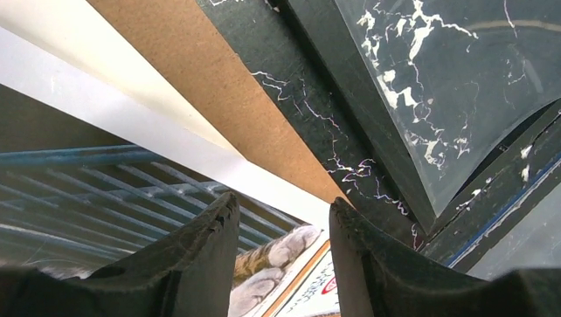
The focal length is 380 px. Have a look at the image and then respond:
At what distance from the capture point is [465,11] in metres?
0.20

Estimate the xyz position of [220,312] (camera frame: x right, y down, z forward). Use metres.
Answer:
(-0.017, 0.045, 0.111)

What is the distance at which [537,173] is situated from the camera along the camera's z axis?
36.4cm

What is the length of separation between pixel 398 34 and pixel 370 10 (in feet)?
0.08

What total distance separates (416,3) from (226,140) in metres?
0.11

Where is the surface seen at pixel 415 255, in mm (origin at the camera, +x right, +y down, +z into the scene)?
(31, 22, 87)

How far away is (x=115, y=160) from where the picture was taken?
0.472 ft

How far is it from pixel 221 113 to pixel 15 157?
0.07 m

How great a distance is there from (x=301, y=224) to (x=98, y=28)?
0.480ft

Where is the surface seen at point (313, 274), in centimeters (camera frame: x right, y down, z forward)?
(2.2, 7.9, 25.6)

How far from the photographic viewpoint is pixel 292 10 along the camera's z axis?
0.15m

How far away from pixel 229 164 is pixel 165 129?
3.5 centimetres

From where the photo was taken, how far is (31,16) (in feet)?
0.35

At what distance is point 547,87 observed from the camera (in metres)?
0.28

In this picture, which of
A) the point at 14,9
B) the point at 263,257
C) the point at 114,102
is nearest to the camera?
the point at 14,9

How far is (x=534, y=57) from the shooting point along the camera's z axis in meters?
0.25

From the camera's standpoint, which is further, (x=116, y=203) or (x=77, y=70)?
(x=116, y=203)

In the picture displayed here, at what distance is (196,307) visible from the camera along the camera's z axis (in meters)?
0.08

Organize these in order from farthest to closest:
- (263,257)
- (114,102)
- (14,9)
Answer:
(263,257), (114,102), (14,9)

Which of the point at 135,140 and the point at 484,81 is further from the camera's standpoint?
the point at 484,81

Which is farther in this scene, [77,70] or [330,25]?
[330,25]

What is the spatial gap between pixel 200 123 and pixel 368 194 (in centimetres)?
13.1

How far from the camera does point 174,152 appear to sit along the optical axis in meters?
0.15
